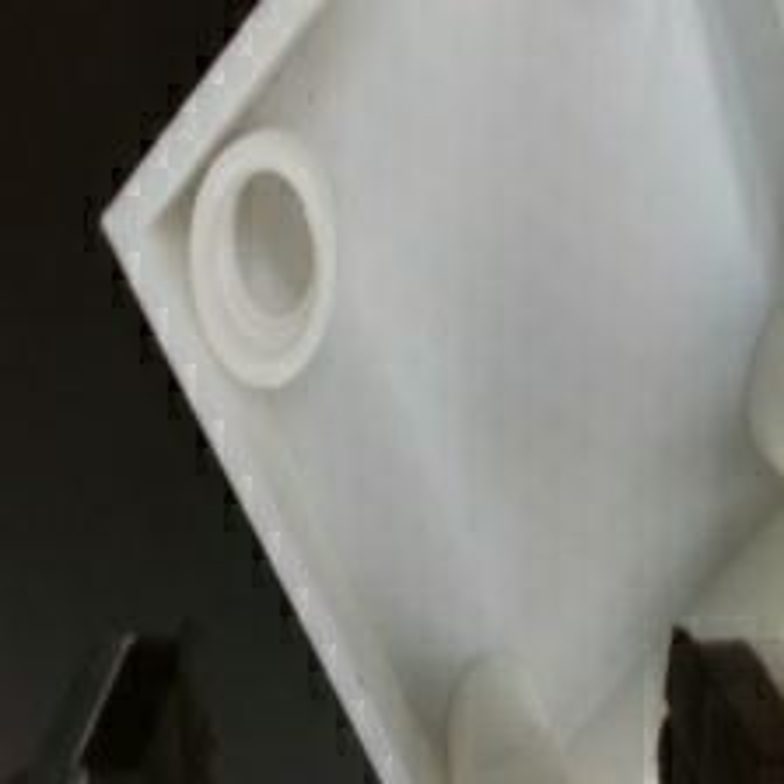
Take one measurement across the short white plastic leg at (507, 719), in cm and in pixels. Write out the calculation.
Actual span: about 2.9 cm
Edges: (449, 719), (544, 719)
Apparent span = 544 - 449 = 95 px
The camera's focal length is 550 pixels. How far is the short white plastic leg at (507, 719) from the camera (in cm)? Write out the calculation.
Distance from the camera = focal length * actual span / apparent span = 550 * 2.9 / 95 = 16.8 cm
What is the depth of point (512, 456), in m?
0.171
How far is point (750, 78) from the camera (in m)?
0.157
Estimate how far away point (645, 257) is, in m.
0.163
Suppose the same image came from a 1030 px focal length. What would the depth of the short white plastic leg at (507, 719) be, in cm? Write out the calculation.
Distance from the camera = focal length * actual span / apparent span = 1030 * 2.9 / 95 = 31.4 cm
